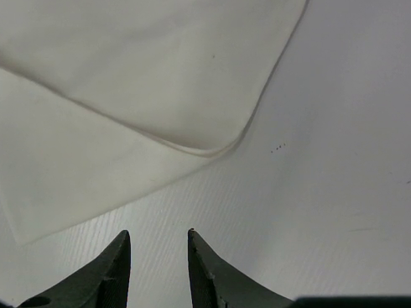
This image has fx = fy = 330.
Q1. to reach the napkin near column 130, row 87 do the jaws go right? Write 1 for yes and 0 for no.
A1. 0

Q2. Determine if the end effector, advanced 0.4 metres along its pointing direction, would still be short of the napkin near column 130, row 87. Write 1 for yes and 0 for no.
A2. 0

